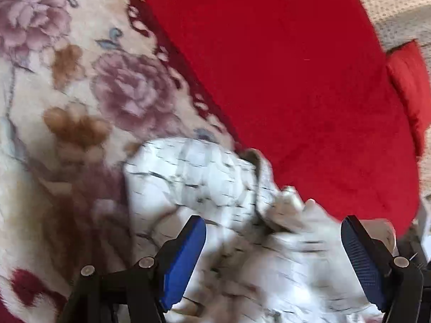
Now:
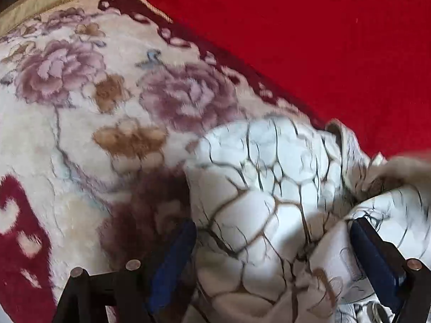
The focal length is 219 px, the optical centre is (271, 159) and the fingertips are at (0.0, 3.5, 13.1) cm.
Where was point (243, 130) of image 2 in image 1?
[179, 147]
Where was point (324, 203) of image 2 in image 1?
[235, 225]
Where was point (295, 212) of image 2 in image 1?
[213, 230]
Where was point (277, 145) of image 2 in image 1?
[206, 169]
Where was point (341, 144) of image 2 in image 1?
[257, 173]
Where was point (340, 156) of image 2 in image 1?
[256, 185]
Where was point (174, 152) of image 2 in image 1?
[113, 150]
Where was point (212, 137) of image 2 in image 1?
[153, 148]
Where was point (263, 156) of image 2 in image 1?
[192, 176]
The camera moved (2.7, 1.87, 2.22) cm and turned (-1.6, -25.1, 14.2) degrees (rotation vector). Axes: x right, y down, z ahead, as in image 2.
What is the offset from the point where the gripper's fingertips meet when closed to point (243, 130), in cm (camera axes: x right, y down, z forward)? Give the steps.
Match in image 1: (179, 147)
Lens distortion: too large to triangulate
Estimated depth ≈ 18.2 cm
Right of the camera = (x − centre x) × depth / focal length = (243 − 271) × 18.2 / 219 = -2.3 cm
Down from the camera = (y − centre y) × depth / focal length = (130 − 159) × 18.2 / 219 = -2.4 cm
From the fingertips = (right, down, depth) − fingertips = (-2.3, -2.4, 18.2) − (0.0, 3.5, 13.1) = (-2.3, -5.9, 5.1) cm
Would closing now pinch that exact spot? no
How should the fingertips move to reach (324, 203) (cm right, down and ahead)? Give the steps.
Match in image 1: (235, 225)
Lens distortion: too large to triangulate
Estimated depth ≈ 17.5 cm
Right of the camera ≈ 4.4 cm
Down from the camera ≈ 3.6 cm
From the fingertips = (right, down, depth) − fingertips = (4.4, 3.6, 17.5) − (0.0, 3.5, 13.1) = (4.4, 0.1, 4.4) cm
Would closing now pinch that exact spot? no
